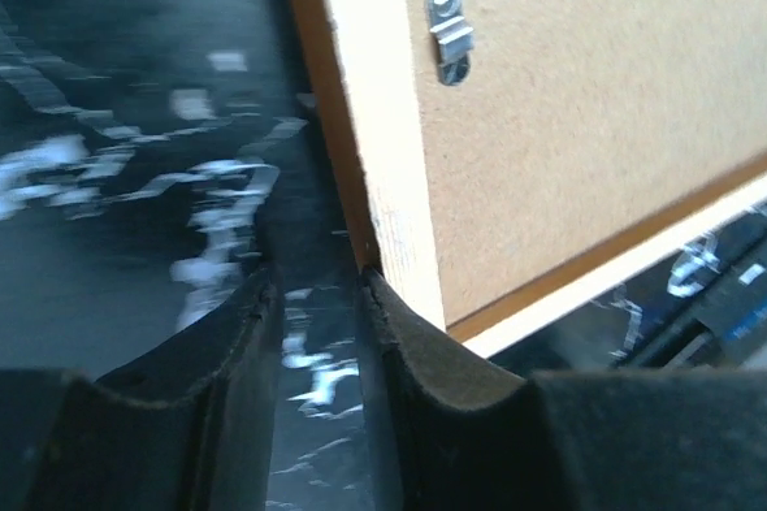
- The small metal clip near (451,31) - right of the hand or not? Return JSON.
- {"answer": true}
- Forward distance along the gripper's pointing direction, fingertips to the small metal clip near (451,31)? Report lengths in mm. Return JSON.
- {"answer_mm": 30}
